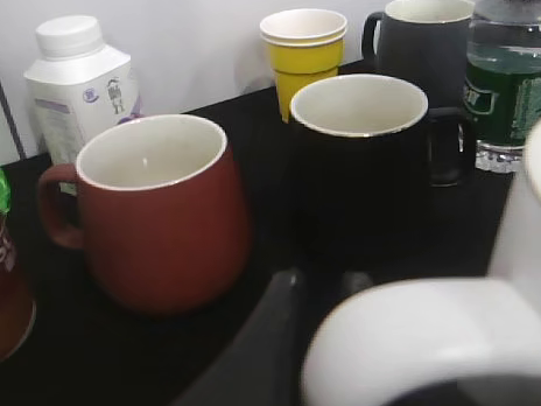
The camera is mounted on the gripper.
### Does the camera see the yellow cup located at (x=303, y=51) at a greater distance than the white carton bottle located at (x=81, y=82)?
yes

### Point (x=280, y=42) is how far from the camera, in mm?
448 millimetres

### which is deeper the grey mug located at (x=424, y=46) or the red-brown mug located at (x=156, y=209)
the grey mug

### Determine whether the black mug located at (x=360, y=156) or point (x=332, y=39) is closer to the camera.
the black mug located at (x=360, y=156)

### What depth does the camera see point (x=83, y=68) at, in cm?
36.6 centimetres

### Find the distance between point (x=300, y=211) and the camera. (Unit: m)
0.339 metres

